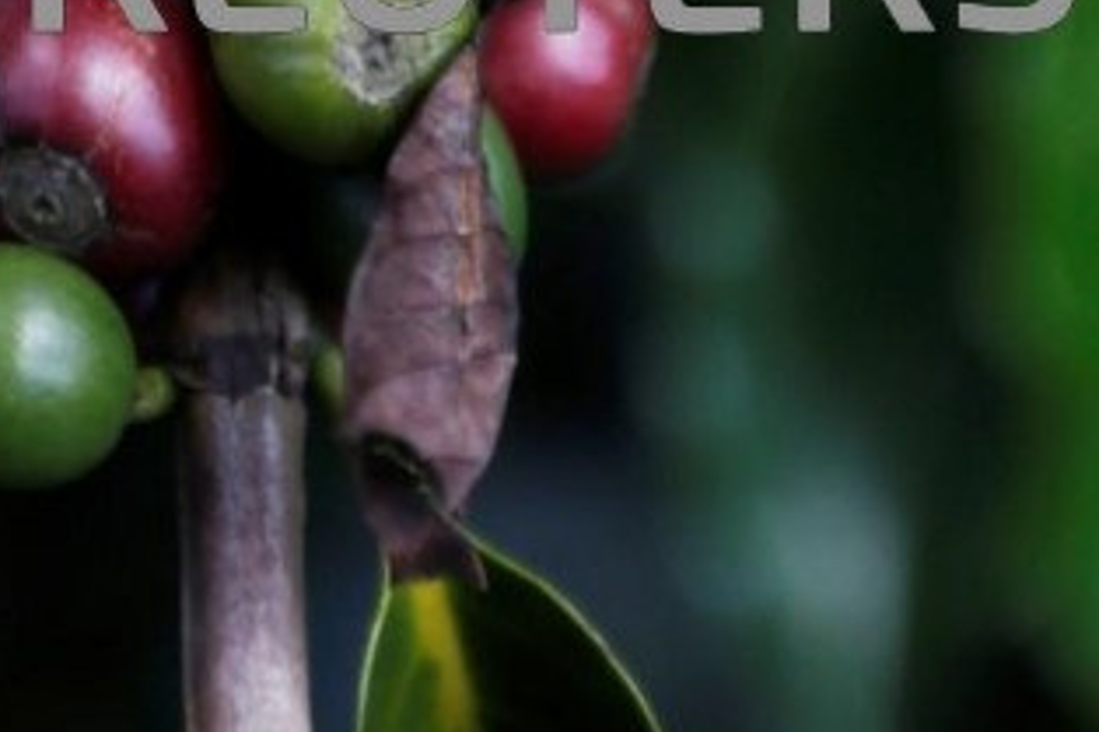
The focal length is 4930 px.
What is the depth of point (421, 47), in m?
0.216
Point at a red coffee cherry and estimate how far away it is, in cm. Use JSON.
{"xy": [78, 124], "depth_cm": 21.7}
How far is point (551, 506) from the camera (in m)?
0.396
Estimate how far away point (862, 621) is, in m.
0.345
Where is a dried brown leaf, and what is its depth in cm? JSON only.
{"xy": [428, 337], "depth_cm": 20.9}
